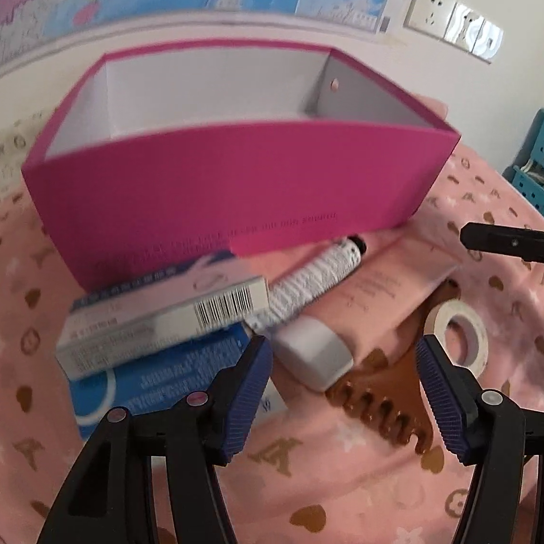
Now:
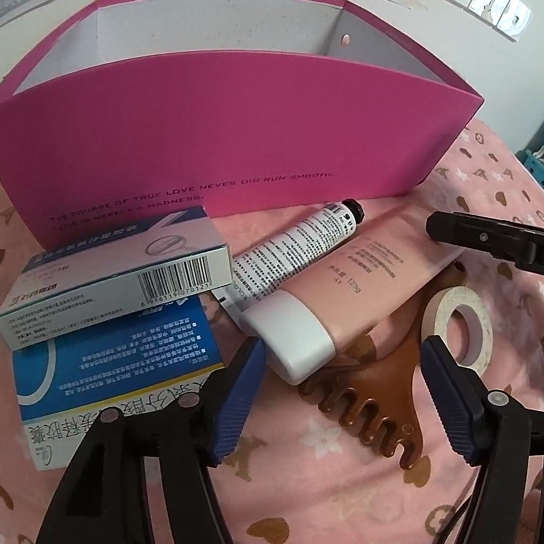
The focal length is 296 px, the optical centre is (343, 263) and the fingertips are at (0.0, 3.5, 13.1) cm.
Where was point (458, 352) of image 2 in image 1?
[458, 356]
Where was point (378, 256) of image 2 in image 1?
[380, 282]
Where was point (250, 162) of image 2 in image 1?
[268, 211]
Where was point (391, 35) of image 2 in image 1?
[375, 79]
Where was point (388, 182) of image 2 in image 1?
[385, 216]
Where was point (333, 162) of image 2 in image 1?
[336, 205]
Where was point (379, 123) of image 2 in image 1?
[371, 170]
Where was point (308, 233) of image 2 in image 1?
[322, 266]
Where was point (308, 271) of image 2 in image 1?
[324, 299]
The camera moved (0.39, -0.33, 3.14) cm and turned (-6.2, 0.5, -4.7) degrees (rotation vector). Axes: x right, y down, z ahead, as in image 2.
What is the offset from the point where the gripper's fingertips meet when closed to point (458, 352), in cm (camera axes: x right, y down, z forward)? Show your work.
Same point in image 1: (458, 356)
Lens distortion: too large to triangulate
Estimated depth ≈ 16.5 cm
Right of the camera ≈ 7.0 cm
Down from the camera ≈ 5.4 cm
From the fingertips = (right, down, depth) − fingertips = (7.0, 5.4, 16.5) − (0.0, 3.5, 13.1) = (7.0, 1.9, 3.4) cm
Is that point where the fingertips would close? no
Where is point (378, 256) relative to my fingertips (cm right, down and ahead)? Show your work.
Same point in image 1: (380, 282)
Lens distortion: small
Without the rotation = (380, 282) rotated by (6.2, -0.5, 4.7) degrees = (377, 253)
Parallax in y = 253 − 256 = -3 px, too small to triangulate
Estimated depth ≈ 14.9 cm
Right of the camera = (x − centre x) × depth ÷ focal length = (378 − 343) × 14.9 ÷ 296 = 1.8 cm
Down from the camera = (y − centre y) × depth ÷ focal length = (256 − 263) × 14.9 ÷ 296 = -0.4 cm
From the fingertips = (right, down, depth) − fingertips = (1.8, -0.4, 14.9) − (0.0, 3.5, 13.1) = (1.8, -3.9, 1.8) cm
Is that point where the fingertips would close? no
